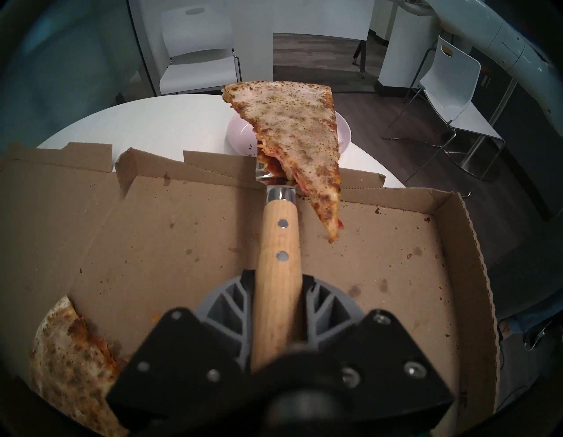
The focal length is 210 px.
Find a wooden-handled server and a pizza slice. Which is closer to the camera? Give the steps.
Wooden-handled server: pixel (276, 323), depth ~ 9.5 cm
Pizza slice: pixel (292, 117), depth ~ 21.7 cm
Comparison: 9.5 < 21.7
Closer: wooden-handled server
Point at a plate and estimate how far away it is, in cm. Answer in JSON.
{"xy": [241, 137], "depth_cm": 32.8}
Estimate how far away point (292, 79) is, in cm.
205.9
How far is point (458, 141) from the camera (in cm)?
164.5
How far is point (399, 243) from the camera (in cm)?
22.3
